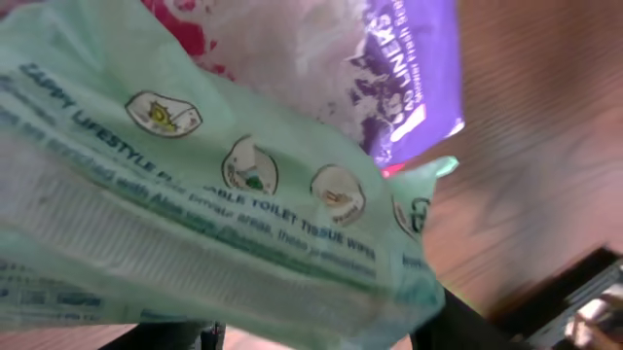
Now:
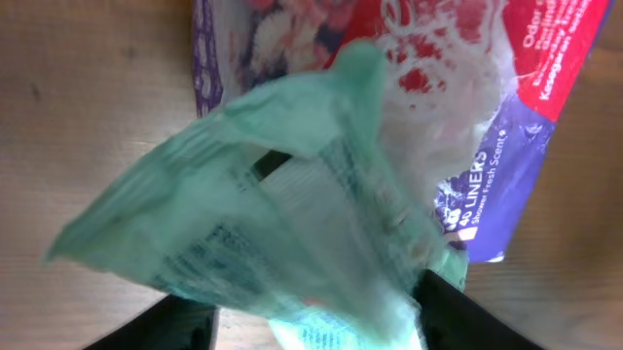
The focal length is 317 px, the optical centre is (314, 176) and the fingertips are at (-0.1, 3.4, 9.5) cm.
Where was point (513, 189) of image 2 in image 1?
[438, 40]
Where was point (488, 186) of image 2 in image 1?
[411, 51]
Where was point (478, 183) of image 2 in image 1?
[398, 53]
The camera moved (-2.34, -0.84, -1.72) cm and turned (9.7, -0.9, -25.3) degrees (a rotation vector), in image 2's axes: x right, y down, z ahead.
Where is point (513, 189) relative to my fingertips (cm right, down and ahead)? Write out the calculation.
In image 1: (438, 40)
Lens distortion: small
With the camera's turn undone = (438, 40) rotated by (-9.7, 0.9, 25.3) degrees = (472, 161)
Shift in x = 472 - 513 = -41 px
Pixels from centre = 472 - 314 = 158 px
Depth = (focal length * move right - pixels from centre * move ahead) / shift = (317 * (-2.34) - 158 * (-1.72)) / (-41) = (-741.78 - (-271.76)) / (-41) = -470.02 / (-41) = 11.5 cm
Right of the camera = (x - centre x) * depth / focal length = (513 - 314) * 11.5 / 317 = 7.2 cm
Down from the camera = (y - centre y) * depth / focal length = (189 - 176) * 11.5 / 317 = 0.5 cm
From the fingertips = (right, down, depth) - fingertips = (7.2, 0.5, 11.5) - (-0.1, 3.4, 9.5) = (7.3, -2.9, 2.0) cm
Is that point where the fingertips would close? no
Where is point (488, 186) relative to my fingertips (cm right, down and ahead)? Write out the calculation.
In image 1: (411, 51)
Lens distortion: small
With the camera's turn undone = (411, 51) rotated by (-9.7, 0.9, 25.3) degrees = (444, 159)
Shift in x = 444 - 488 = -44 px
Pixels from centre = 444 - 314 = 130 px
Depth = (focal length * move right - pixels from centre * move ahead) / shift = (317 * (-2.34) - 130 * (-1.72)) / (-44) = (-741.78 - (-223.6)) / (-44) = -518.18 / (-44) = 11.8 cm
Right of the camera = (x - centre x) * depth / focal length = (488 - 314) * 11.8 / 317 = 6.5 cm
Down from the camera = (y - centre y) * depth / focal length = (186 - 176) * 11.8 / 317 = 0.4 cm
From the fingertips = (right, down, depth) - fingertips = (6.5, 0.4, 11.8) - (-0.1, 3.4, 9.5) = (6.6, -3.0, 2.3) cm
Is that point where the fingertips would close? no
